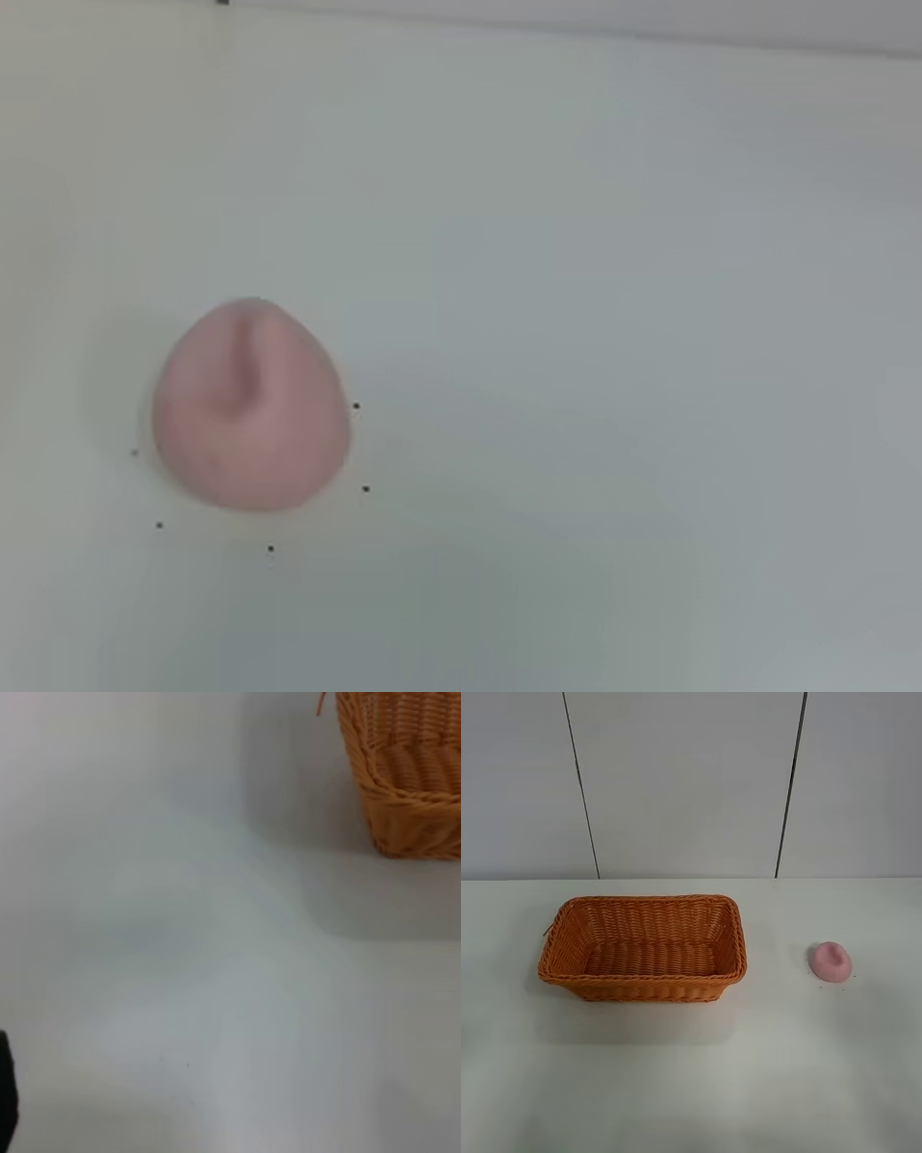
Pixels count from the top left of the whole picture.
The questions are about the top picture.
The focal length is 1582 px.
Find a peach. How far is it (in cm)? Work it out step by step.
Position in the image: (251, 404)
Edge pixels: (178, 341), (322, 485)
Span in the image = √((322 − 178)² + (485 − 341)²) = 204 px
Actual span ≈ 6.6 cm
Depth = focal length × actual span / span in the image = 1582 × 6.6 / 204 = 51.2 cm
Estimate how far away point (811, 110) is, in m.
0.666
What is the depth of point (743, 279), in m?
0.591
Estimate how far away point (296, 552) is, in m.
0.494
